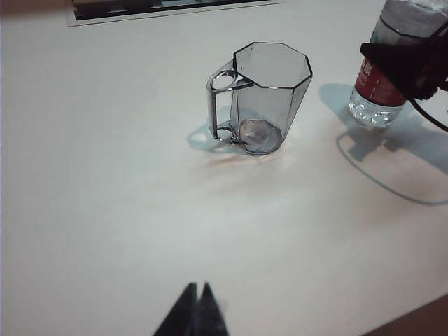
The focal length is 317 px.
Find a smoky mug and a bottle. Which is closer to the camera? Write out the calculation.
Smoky mug: pixel (270, 98), depth ≈ 30.8 cm
Bottle: pixel (374, 84), depth ≈ 37.3 cm
Compare the depths: 30.8 < 37.3
Closer to the camera: smoky mug
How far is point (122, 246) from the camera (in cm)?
29.6
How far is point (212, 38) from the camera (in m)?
0.529
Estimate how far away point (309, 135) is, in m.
0.406
